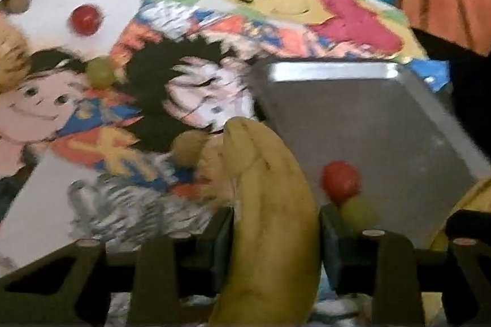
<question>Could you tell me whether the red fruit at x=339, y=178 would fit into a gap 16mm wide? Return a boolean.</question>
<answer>false</answer>
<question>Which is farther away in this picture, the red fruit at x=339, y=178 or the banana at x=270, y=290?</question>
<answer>the red fruit</answer>
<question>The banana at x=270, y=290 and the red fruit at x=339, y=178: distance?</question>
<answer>183mm</answer>
